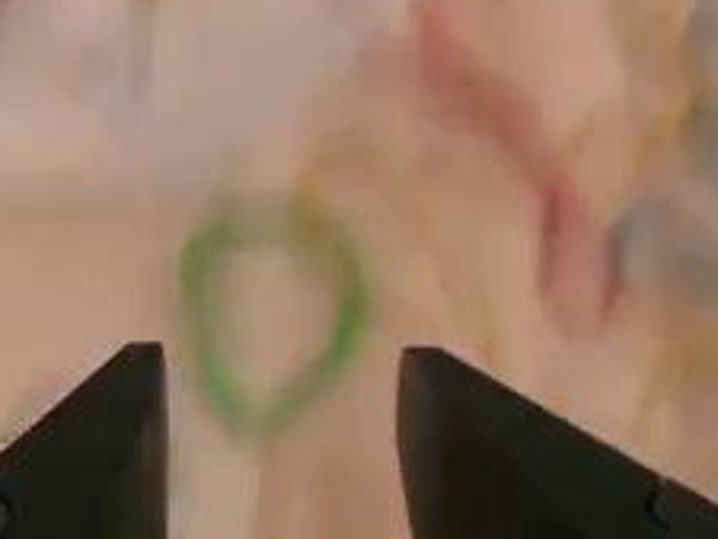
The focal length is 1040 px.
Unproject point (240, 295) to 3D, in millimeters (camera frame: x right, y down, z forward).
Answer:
(-33, 7, 281)

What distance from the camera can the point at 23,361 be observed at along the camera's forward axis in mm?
244

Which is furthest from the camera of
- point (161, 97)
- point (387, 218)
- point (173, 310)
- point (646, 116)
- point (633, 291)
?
point (646, 116)

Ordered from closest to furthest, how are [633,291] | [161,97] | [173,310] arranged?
[173,310]
[161,97]
[633,291]

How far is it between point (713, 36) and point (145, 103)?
0.823ft

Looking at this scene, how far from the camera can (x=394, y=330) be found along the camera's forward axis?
300mm

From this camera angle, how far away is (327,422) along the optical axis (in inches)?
10.93

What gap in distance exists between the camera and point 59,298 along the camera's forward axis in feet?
0.836

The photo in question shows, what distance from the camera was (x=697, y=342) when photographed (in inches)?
13.99

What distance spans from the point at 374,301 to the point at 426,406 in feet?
0.668

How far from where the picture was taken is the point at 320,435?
0.276 metres

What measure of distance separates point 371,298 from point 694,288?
0.406 ft

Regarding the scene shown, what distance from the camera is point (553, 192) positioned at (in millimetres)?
354

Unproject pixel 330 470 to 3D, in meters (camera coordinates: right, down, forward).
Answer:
(-0.008, 0.052, 0.272)

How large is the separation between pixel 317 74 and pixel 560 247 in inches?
3.75

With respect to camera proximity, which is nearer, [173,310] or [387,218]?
[173,310]

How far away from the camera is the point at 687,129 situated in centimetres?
40.0

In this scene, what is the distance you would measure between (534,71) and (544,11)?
1.22 inches

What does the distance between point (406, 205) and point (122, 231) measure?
93 mm

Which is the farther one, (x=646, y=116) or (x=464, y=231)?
(x=646, y=116)

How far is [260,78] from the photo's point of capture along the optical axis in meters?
0.315

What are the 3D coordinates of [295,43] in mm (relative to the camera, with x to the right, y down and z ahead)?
(-21, -72, 328)

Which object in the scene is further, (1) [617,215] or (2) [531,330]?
(1) [617,215]
